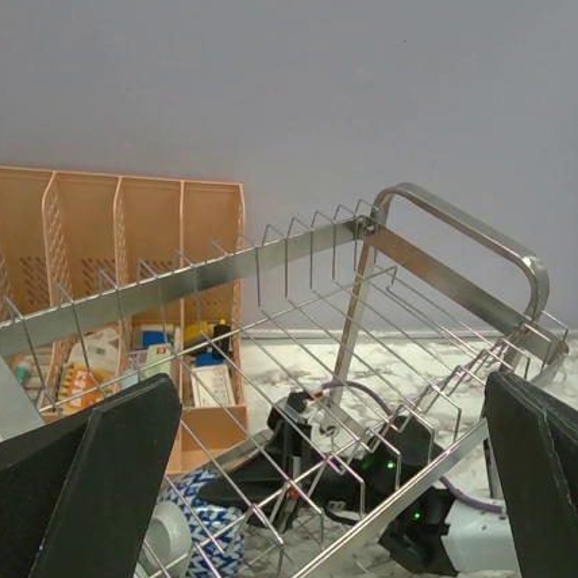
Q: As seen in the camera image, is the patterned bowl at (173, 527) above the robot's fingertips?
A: no
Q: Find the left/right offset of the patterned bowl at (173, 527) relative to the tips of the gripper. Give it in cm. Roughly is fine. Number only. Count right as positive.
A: -16
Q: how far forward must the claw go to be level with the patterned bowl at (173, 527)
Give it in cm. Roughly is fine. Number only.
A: 8
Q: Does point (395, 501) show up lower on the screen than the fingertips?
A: yes
